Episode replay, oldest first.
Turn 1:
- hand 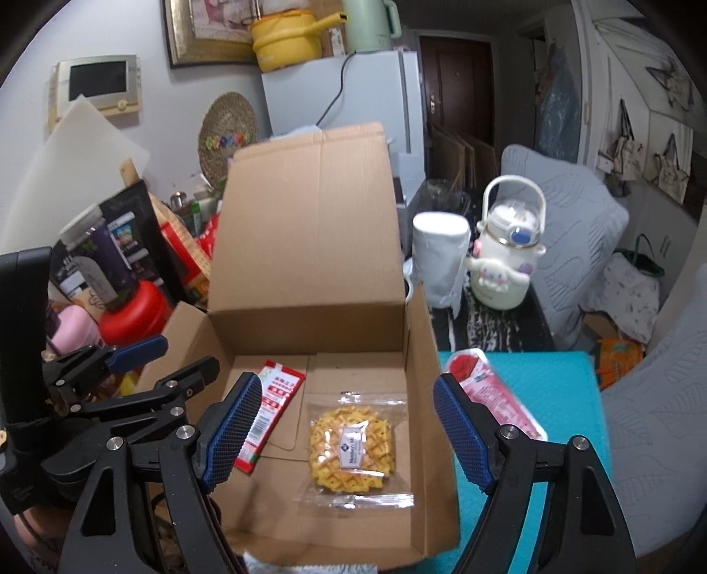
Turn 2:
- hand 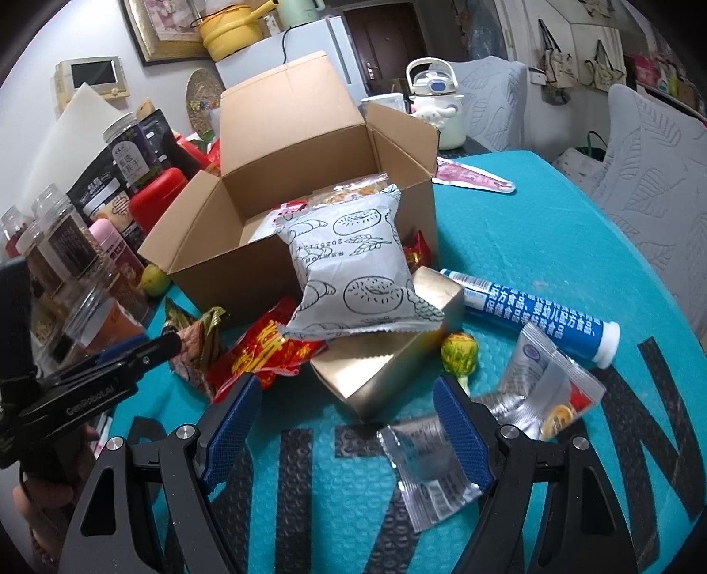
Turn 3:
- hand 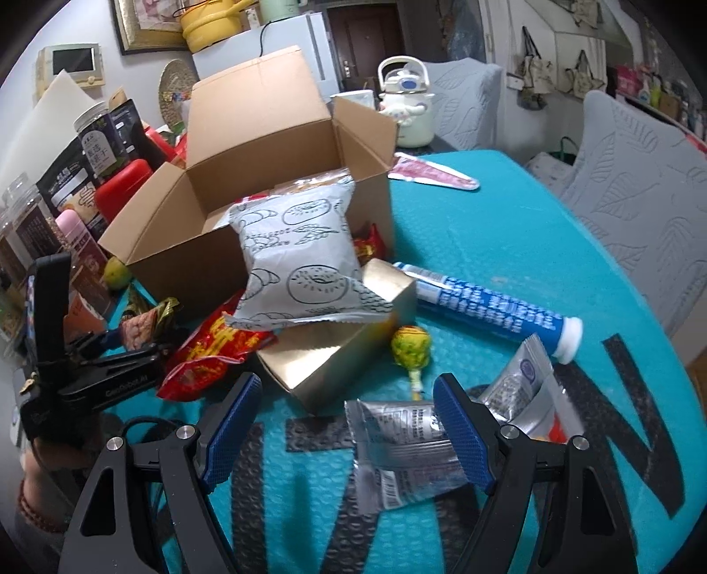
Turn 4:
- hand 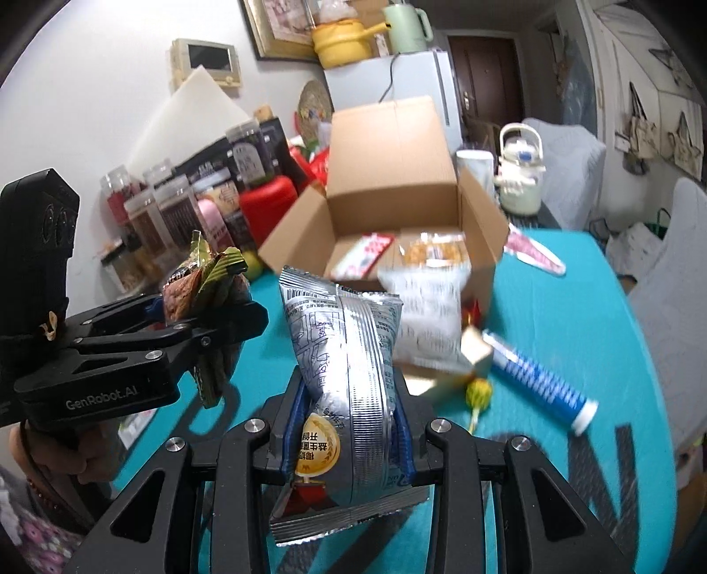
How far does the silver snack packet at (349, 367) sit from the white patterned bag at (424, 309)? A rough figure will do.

about 13 cm

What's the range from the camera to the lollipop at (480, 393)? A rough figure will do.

about 21 cm

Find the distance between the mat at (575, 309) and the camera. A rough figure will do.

about 26 cm

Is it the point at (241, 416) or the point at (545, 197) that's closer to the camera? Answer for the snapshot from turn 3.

the point at (241, 416)

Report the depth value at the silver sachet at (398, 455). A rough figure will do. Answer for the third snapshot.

about 12 cm

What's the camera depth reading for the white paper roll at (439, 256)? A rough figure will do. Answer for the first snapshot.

about 34 cm

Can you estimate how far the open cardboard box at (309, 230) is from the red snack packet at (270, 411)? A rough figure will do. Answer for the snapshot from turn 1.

about 21 cm

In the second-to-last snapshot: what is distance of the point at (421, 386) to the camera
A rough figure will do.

about 15 cm

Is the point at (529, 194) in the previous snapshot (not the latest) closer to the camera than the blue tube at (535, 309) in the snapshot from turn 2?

no

